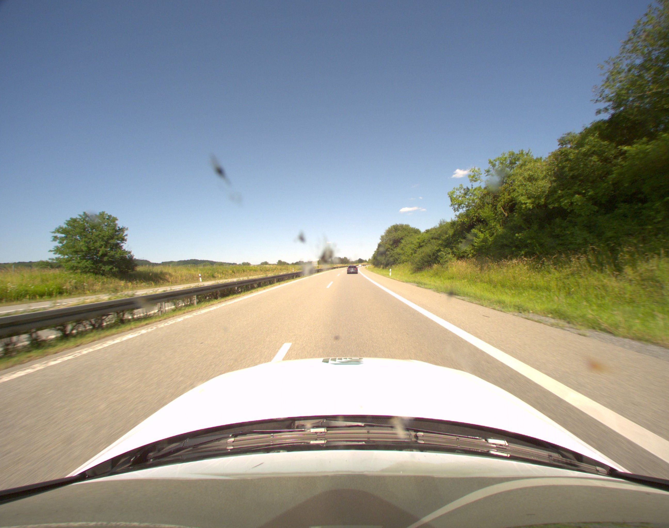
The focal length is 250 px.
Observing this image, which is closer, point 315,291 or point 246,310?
point 246,310

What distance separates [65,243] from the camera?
25.8m

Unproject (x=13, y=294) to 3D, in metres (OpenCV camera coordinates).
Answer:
(-21.92, 2.10, 16.86)

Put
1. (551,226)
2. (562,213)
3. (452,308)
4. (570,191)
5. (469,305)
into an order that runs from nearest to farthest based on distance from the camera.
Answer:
(452,308) → (469,305) → (570,191) → (551,226) → (562,213)

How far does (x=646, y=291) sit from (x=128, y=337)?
14.4 metres

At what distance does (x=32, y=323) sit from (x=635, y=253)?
16798 mm

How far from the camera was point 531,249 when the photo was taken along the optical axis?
13778mm

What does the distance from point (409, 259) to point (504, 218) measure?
829 inches

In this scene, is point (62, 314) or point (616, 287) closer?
point (62, 314)

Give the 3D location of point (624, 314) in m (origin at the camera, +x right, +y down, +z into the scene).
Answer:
(7.49, 1.35, 6.58)

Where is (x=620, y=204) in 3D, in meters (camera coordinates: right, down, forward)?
(11.19, -2.29, 9.97)

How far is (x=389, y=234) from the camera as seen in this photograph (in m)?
64.1

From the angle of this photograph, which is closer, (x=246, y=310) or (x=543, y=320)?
(x=543, y=320)

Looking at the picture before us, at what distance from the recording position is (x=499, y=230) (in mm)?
18576

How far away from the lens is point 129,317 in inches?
305

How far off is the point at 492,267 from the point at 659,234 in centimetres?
726

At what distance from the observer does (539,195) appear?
12.5m

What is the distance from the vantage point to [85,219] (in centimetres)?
2569

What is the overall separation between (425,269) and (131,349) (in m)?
28.1

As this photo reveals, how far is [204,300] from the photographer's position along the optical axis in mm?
11087

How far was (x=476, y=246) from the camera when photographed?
19472 millimetres

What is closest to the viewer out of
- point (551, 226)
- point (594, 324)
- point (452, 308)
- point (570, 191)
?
point (594, 324)

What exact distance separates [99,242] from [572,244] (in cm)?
3697
